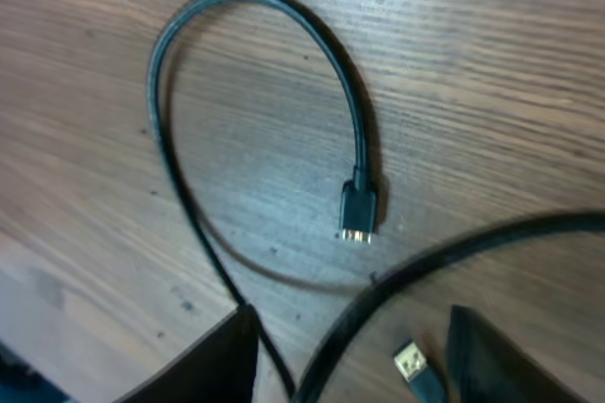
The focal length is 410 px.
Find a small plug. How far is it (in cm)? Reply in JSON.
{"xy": [358, 197], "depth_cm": 16.5}
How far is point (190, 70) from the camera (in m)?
0.20
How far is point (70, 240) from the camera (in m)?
0.31
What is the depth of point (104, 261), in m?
0.30
